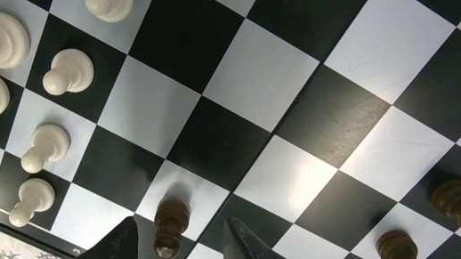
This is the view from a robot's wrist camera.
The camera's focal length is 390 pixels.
Q: Before grasping the board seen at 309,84, should you move the gripper right?
A: yes
Q: Robot, how far are your fingertips from the dark brown pawn seen at 395,246? (in centimeters) Roughly is fine.
A: ~9 cm
Q: how much further does the gripper need to advance to be level with the board
(in centimeters) Roughly is fine.
A: ~4 cm
